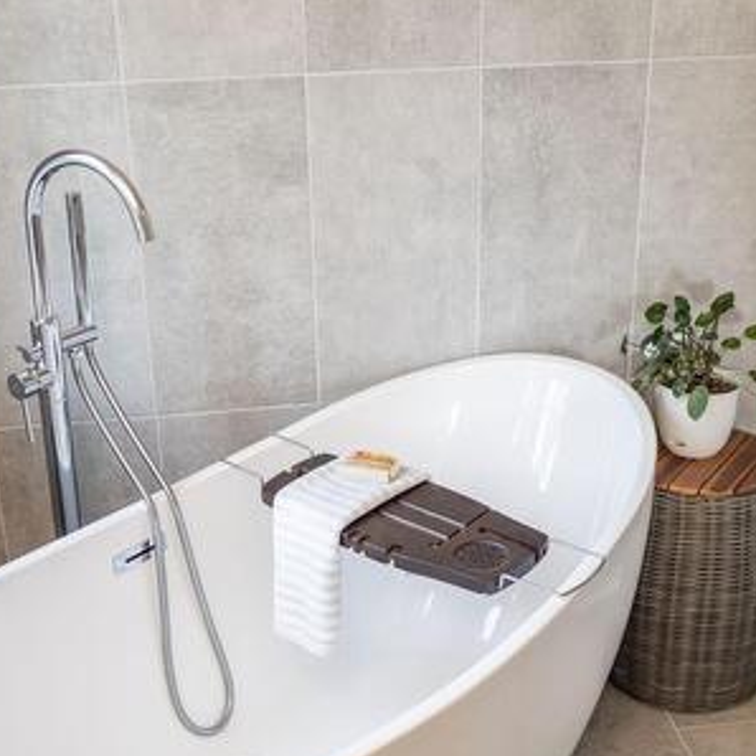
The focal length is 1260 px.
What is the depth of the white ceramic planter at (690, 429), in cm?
255.7
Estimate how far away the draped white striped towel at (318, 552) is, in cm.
227.9
